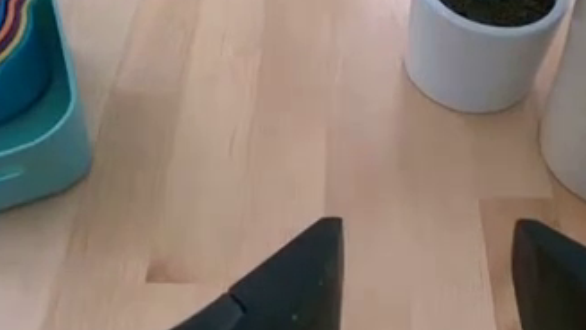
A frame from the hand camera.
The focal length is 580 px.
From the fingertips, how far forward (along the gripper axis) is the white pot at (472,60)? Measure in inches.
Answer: 10.1 inches in the pointing direction.
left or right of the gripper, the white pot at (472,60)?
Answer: The white pot at (472,60)? right.
